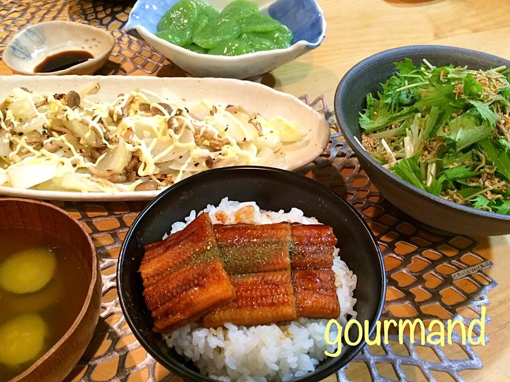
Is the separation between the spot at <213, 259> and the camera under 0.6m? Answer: yes
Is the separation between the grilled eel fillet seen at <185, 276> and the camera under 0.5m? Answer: yes
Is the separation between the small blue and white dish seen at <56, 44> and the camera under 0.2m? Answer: no
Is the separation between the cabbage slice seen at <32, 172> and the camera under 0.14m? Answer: no
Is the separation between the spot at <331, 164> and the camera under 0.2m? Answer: no
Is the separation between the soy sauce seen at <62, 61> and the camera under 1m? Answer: yes
